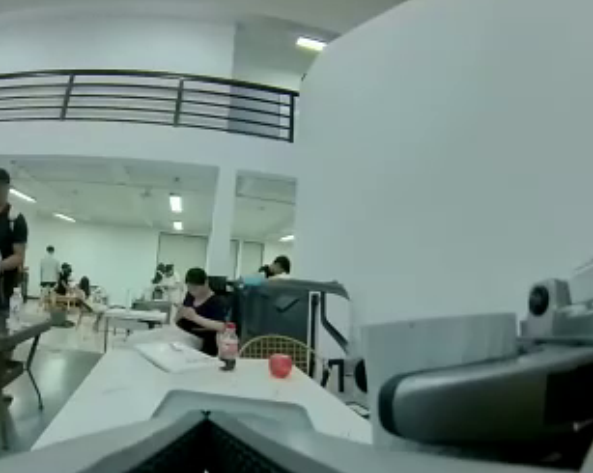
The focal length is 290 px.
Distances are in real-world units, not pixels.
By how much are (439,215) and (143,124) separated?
3.194 meters

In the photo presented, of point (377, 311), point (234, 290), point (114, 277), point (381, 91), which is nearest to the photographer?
point (377, 311)

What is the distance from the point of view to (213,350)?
2082 millimetres

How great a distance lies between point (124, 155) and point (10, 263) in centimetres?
205.3

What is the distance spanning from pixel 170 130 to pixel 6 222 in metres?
2.305

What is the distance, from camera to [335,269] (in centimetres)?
250.8

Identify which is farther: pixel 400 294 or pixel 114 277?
pixel 114 277

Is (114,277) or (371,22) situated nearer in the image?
(371,22)

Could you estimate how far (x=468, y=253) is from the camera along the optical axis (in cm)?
142.5

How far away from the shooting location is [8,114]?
8.421 feet

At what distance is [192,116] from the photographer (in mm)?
3470

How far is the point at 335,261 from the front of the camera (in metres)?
2.529

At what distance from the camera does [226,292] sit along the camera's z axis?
8.110ft

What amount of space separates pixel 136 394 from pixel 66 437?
24.9 cm

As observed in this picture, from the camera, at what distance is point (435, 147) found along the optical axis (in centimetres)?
170.4

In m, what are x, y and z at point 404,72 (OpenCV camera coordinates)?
(0.785, -1.112, 1.976)

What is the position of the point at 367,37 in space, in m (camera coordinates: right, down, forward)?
(0.695, -1.689, 2.405)

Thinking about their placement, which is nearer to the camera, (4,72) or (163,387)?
(163,387)

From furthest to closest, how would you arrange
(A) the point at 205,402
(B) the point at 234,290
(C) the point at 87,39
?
(C) the point at 87,39
(B) the point at 234,290
(A) the point at 205,402

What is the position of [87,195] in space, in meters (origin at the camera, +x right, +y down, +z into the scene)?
(-3.798, -0.874, 4.520)

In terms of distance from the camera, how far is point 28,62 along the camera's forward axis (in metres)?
2.722

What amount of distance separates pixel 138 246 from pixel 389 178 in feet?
17.551

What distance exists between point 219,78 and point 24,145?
105.56 inches
